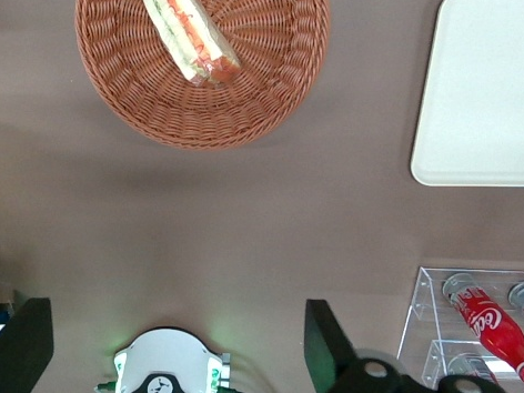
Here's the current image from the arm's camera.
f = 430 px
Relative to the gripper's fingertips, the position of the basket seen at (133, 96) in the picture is higher.
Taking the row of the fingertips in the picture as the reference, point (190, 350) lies below it.
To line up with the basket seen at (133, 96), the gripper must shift left.
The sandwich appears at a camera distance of 0.453m.
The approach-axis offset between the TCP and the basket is 0.411m.
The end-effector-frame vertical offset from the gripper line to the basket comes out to 0.078m up.
